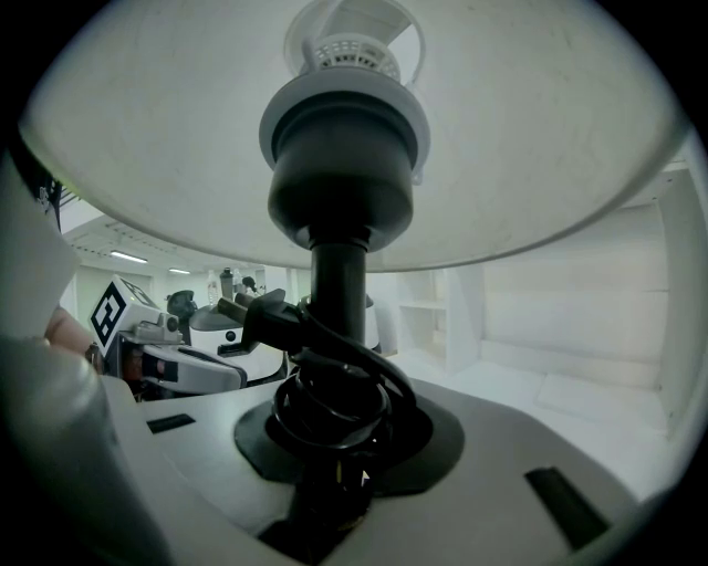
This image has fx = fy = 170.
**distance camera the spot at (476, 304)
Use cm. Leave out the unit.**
57.2

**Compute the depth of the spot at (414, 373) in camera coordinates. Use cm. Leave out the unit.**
57.6

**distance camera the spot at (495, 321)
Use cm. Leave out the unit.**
55.3

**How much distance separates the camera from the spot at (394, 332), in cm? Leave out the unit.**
111.5

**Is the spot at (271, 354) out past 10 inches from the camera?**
yes

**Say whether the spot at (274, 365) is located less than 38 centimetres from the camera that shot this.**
no

